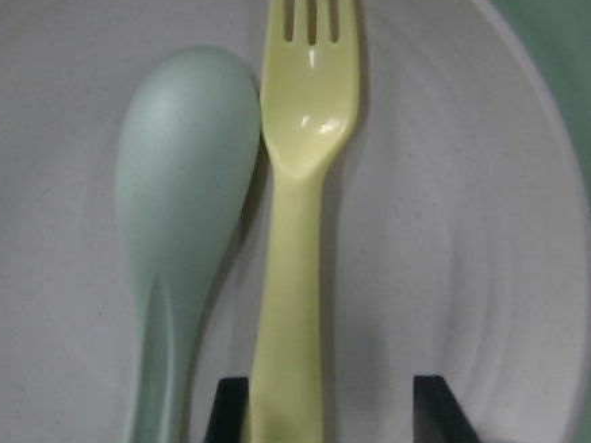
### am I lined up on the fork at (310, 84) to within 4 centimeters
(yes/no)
no

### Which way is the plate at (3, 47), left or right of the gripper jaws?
left

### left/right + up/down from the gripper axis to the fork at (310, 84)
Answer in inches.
0.2 inches to the left; 3.3 inches up

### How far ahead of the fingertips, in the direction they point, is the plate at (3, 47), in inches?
0.6 inches

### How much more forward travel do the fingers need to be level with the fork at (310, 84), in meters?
0.008 meters

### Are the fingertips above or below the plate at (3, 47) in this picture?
below

